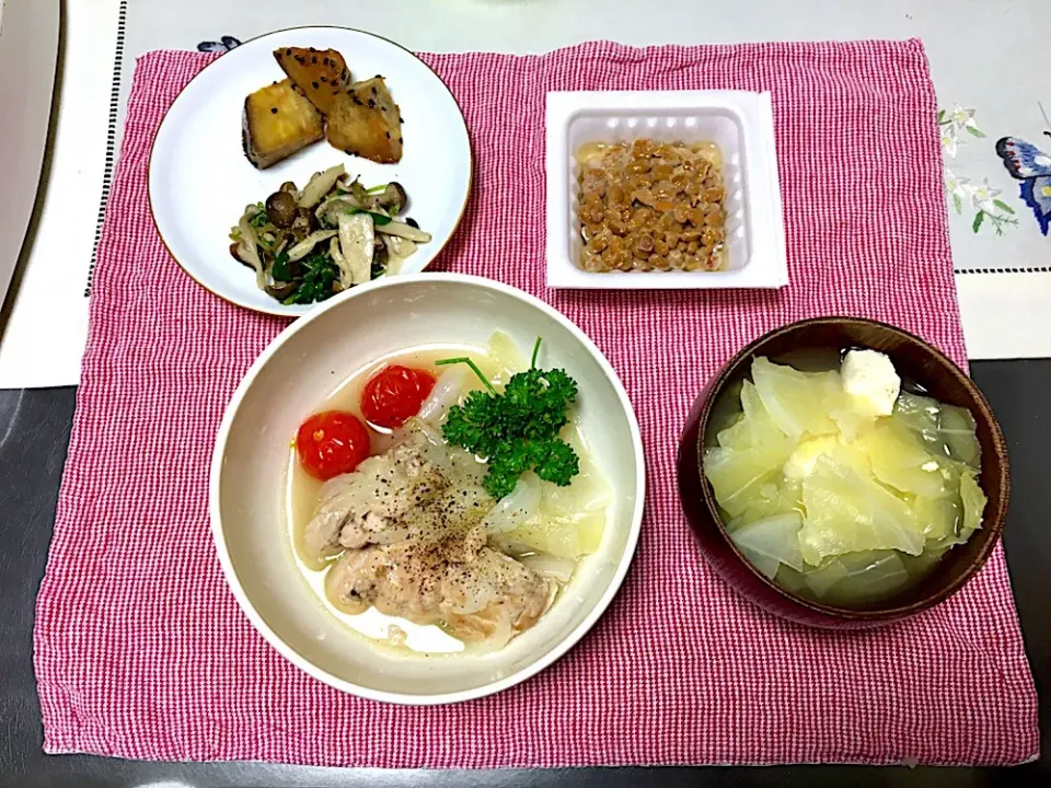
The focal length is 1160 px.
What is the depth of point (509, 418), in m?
0.457
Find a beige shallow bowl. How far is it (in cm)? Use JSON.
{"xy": [309, 385], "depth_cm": 48.3}
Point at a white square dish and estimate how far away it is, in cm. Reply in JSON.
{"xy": [684, 126], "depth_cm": 52.6}
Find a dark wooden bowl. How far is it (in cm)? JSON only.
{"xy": [909, 367], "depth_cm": 43.4}
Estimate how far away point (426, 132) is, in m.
0.539
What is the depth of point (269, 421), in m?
0.470
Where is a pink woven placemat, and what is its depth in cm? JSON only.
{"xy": [671, 609], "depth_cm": 48.1}
